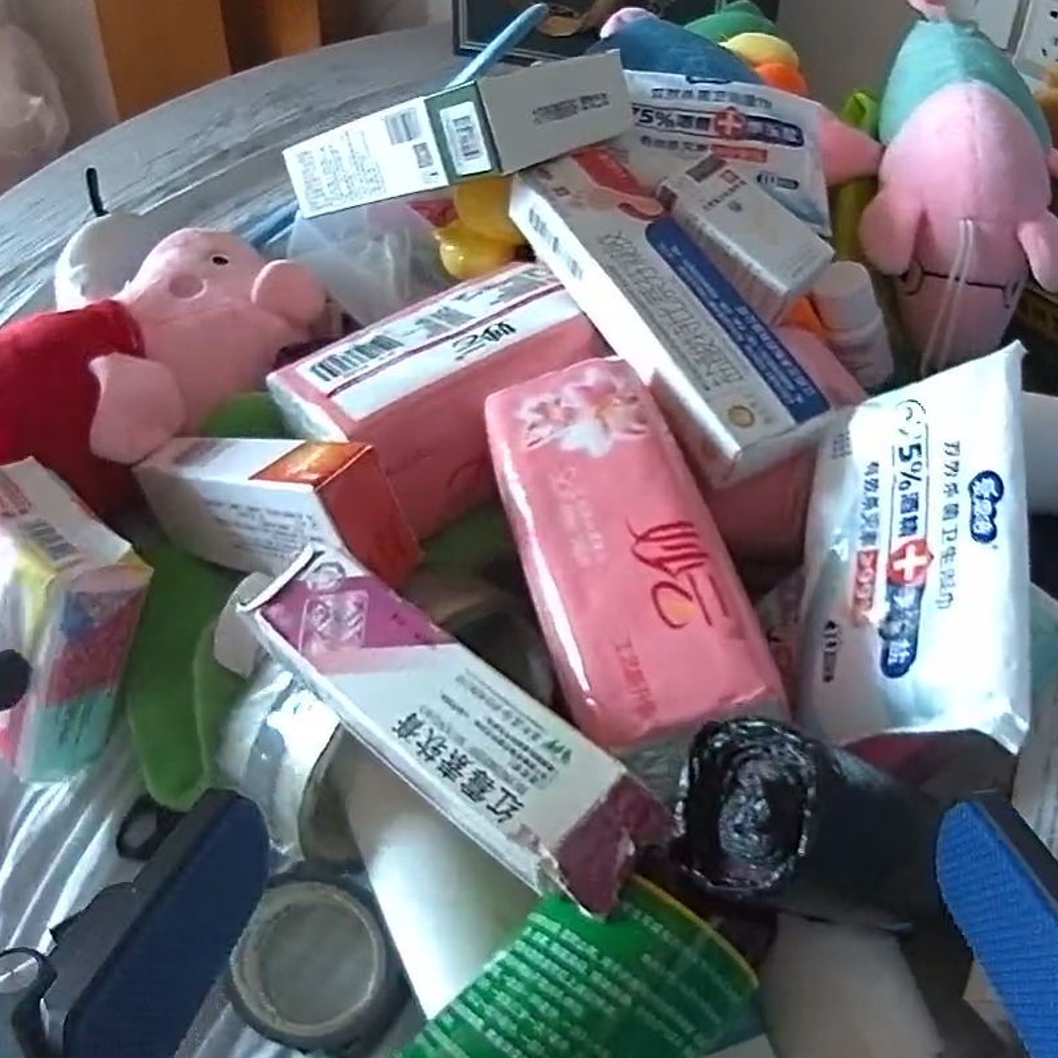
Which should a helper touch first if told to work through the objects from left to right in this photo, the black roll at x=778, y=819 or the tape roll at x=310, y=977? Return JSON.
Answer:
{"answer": "the tape roll"}
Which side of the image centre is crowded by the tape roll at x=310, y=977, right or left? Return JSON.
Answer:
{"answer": "left"}
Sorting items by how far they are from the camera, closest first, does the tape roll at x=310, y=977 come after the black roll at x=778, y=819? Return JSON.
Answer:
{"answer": "yes"}
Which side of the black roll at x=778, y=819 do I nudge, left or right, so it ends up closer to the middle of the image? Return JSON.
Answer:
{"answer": "right"}
